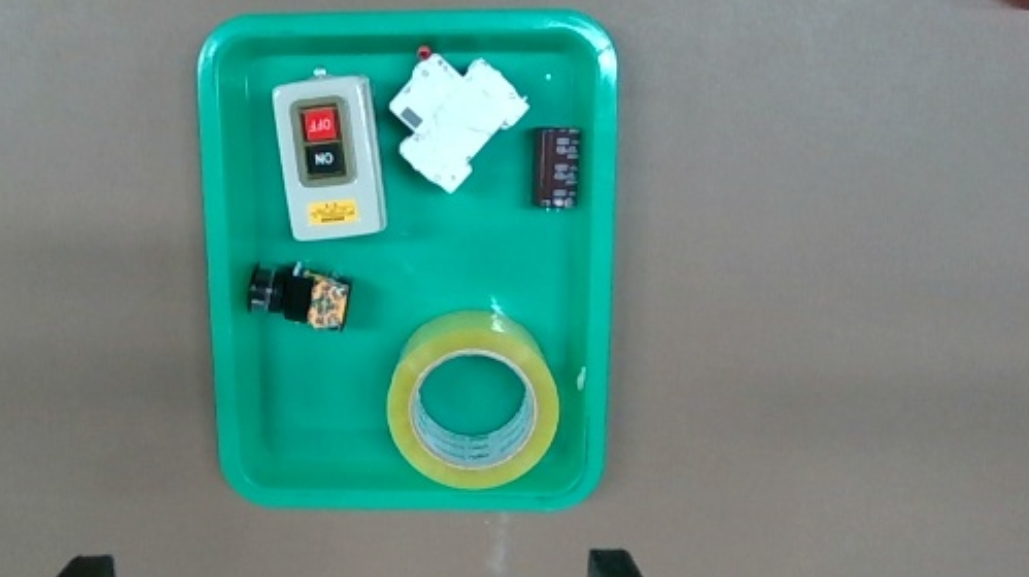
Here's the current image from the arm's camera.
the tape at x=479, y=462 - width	4.3 inches.
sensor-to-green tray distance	22.4 inches.
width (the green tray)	10.2 inches.
